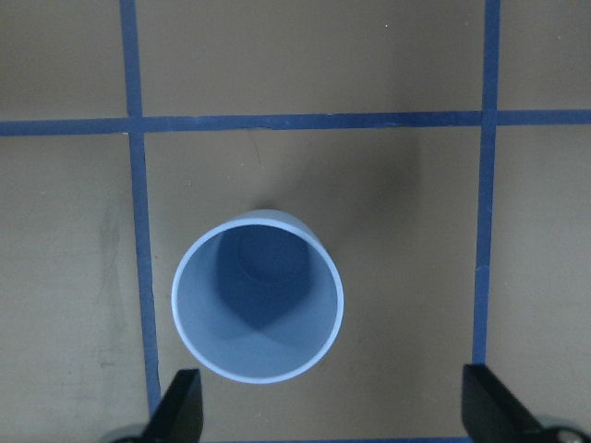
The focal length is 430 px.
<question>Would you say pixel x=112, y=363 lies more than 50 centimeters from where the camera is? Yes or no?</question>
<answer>No</answer>
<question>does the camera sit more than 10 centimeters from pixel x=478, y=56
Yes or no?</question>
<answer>Yes</answer>
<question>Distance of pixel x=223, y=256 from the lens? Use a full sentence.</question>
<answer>Measured from the camera, pixel x=223, y=256 is 28.1 centimeters away.</answer>
